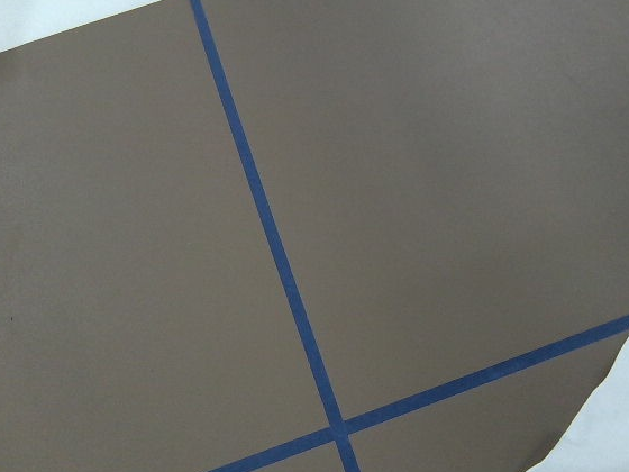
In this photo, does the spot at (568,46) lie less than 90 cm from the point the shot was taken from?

yes

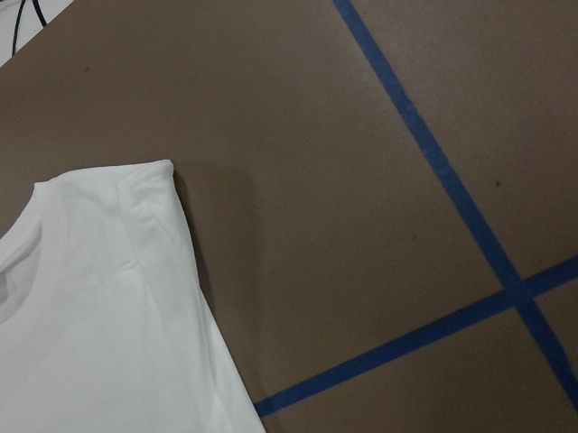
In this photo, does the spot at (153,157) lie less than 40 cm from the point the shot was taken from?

yes

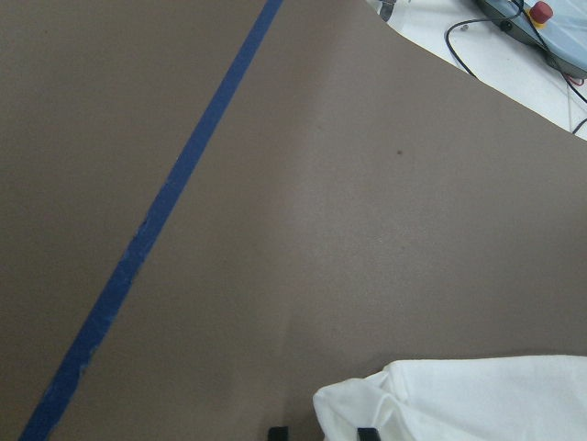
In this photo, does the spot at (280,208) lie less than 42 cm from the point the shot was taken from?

yes

